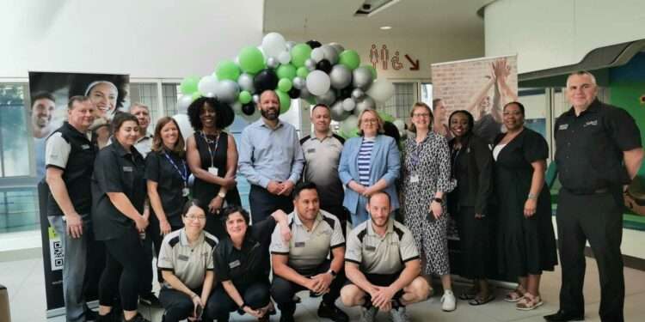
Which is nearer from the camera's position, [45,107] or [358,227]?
[358,227]

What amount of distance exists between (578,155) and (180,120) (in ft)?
10.3

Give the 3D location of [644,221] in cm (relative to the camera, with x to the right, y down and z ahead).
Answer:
(300, 56, 434)

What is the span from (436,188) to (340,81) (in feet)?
4.45

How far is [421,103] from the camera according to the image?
337cm

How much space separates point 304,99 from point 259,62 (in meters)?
0.52

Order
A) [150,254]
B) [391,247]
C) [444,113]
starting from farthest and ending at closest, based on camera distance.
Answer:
[444,113] > [150,254] > [391,247]

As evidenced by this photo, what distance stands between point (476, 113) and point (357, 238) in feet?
6.31

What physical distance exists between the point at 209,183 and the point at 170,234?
0.50 meters

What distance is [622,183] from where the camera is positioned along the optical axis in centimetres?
261

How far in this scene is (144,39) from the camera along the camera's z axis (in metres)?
5.90

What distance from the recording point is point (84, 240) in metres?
3.04

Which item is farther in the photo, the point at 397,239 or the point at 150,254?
the point at 150,254

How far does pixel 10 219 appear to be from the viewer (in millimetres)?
7250

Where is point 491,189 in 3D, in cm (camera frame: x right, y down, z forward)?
(118, 20, 325)

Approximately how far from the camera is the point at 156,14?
593cm

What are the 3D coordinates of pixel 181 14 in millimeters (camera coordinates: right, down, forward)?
(-1826, -1909, 6047)

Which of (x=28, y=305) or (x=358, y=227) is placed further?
(x=28, y=305)

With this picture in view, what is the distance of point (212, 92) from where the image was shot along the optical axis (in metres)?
4.02

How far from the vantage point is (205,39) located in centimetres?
618

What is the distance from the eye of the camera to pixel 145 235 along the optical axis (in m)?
3.39

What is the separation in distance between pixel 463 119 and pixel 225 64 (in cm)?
205

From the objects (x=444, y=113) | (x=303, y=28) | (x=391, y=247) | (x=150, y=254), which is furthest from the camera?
(x=303, y=28)
